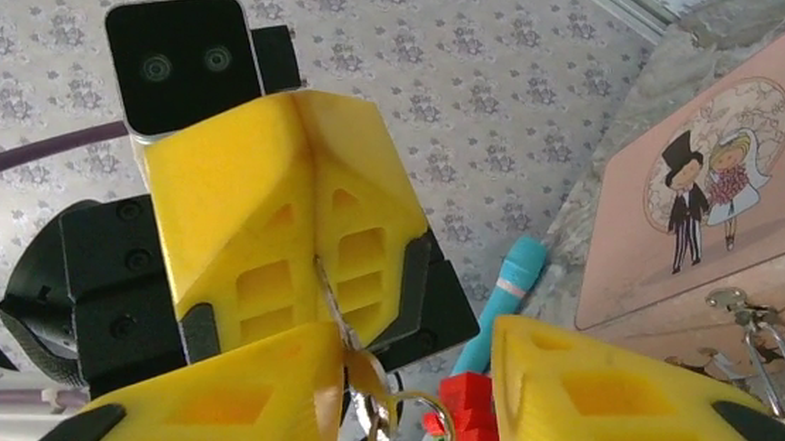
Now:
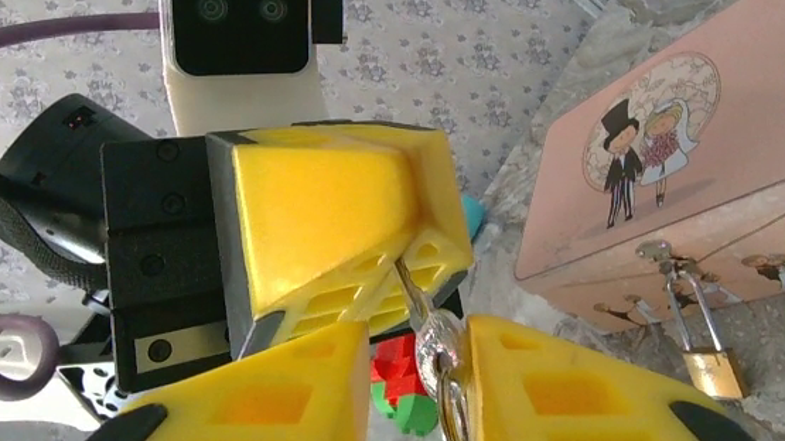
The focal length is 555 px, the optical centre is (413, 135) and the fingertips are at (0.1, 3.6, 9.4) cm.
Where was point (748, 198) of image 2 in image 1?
out of view
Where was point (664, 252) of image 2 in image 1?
[738, 300]
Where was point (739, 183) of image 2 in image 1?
out of view
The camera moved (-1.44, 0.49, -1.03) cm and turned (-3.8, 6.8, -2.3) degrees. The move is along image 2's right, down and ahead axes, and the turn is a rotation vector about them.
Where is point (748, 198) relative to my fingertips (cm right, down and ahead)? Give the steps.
Same point in image 1: out of view, so can't triangulate
Estimated depth: about 27.3 cm
Right of the camera: about 16.7 cm
Down from the camera: about 3.2 cm
From the fingertips = (right, down, depth) - fingertips = (16.7, 3.2, 27.3) - (0.1, 3.6, 9.4) = (16.6, -0.4, 17.9) cm
If I closed now, would that point be between the fingertips? no
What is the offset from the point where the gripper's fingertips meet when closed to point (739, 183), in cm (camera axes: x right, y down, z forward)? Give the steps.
Same point in image 1: out of view, so can't triangulate
Estimated depth: about 28.2 cm
Right of the camera: about 16.8 cm
Down from the camera: about 2.5 cm
From the fingertips = (right, down, depth) - fingertips = (16.8, 2.5, 28.2) - (0.1, 3.6, 9.4) = (16.7, -1.1, 18.8) cm
If I closed now, would that point be between the fingertips? no
